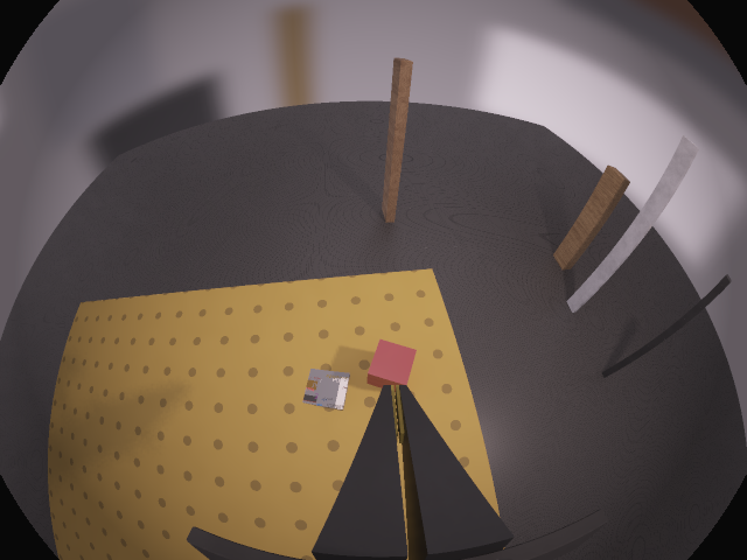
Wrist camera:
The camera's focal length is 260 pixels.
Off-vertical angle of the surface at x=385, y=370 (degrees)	90°
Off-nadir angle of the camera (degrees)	37°
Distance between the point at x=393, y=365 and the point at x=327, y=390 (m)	0.092 m
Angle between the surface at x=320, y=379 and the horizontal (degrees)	13°
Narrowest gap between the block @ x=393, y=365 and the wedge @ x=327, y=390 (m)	0.023 m
